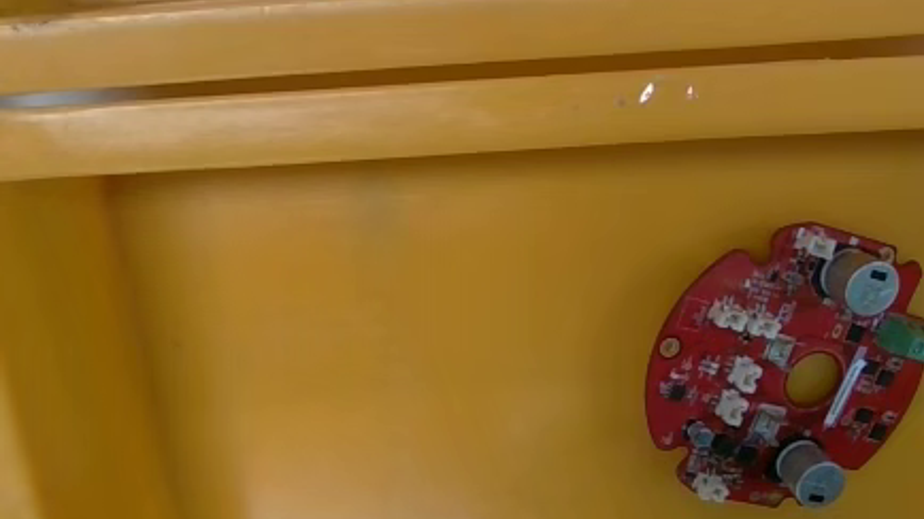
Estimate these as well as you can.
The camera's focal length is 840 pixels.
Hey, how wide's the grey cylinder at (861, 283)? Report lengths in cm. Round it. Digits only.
2
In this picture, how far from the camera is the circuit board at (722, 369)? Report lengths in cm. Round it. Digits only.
25
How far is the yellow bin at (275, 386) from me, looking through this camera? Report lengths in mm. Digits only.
265
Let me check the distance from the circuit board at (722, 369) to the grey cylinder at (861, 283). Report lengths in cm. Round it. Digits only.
5
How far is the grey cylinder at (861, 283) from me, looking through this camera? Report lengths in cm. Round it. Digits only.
23
